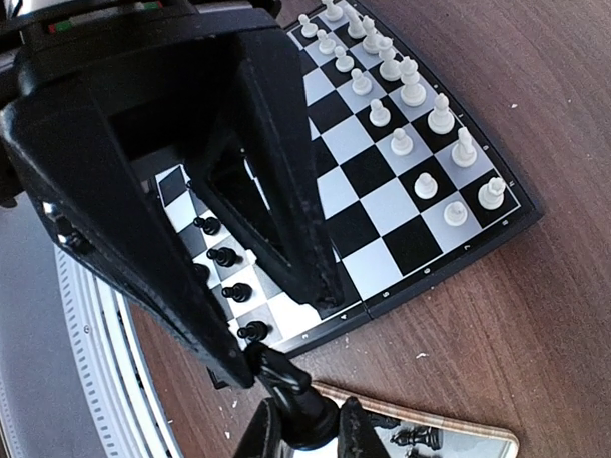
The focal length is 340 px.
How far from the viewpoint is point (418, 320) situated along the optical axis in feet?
0.737

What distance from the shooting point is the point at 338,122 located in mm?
258

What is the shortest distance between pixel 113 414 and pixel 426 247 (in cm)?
36.9

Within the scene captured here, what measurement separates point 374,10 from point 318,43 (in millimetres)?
65

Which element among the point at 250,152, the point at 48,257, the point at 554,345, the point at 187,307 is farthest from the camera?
the point at 48,257

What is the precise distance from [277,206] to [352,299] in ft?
0.508

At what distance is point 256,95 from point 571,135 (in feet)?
0.845

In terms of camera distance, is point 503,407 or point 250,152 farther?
point 503,407

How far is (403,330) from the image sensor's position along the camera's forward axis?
22.7 cm

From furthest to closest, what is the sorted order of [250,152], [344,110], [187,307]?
[344,110], [250,152], [187,307]

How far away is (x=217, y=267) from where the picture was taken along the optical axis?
271 millimetres

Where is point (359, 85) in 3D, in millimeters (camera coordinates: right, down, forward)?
(43, -114, 252)

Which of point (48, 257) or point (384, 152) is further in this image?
point (48, 257)

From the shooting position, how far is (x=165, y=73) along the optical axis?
0.233 ft

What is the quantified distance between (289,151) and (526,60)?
273 mm

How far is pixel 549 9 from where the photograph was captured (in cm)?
22.3

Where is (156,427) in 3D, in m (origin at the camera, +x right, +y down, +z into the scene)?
(-0.153, 0.204, 0.285)

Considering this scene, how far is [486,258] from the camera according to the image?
215 millimetres

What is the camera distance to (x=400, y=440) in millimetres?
201

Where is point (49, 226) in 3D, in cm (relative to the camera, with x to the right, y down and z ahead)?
(-7.2, -0.1, 7.7)

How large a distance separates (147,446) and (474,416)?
12.40 inches

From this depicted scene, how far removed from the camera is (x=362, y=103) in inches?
10.00

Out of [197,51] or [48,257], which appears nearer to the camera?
[197,51]
